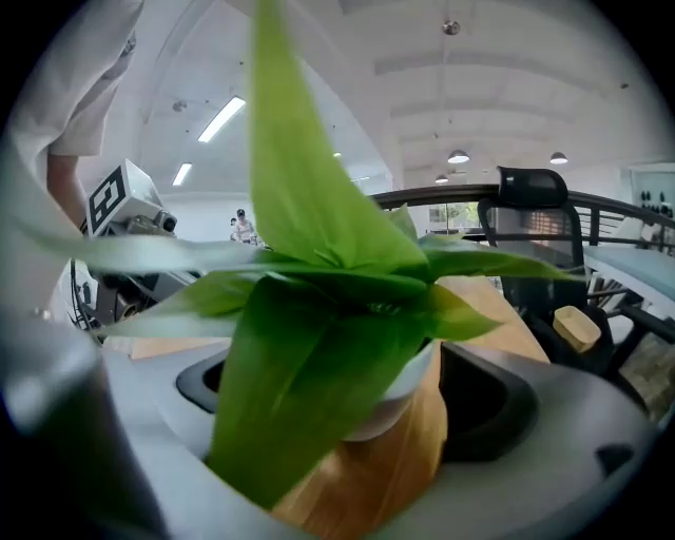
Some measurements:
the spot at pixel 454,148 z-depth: 3696 mm.
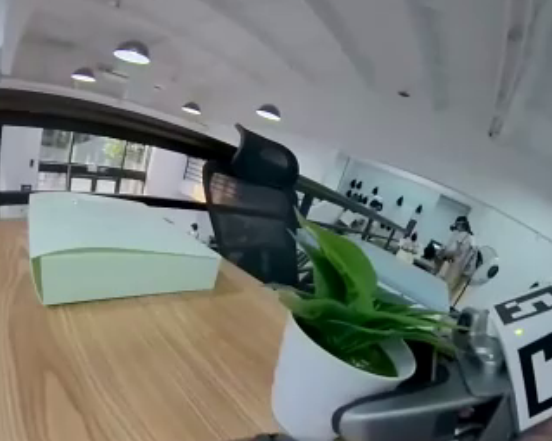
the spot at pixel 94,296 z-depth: 246 mm.
